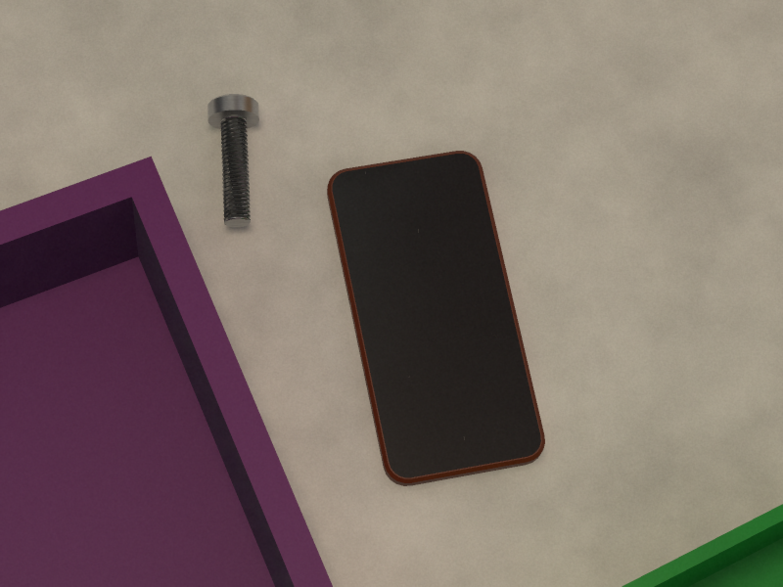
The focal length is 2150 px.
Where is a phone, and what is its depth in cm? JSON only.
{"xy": [435, 318], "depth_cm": 93.4}
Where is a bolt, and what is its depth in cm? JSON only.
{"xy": [234, 152], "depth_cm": 94.3}
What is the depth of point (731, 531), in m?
0.837
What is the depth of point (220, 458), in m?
0.912
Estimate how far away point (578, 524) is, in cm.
91.8
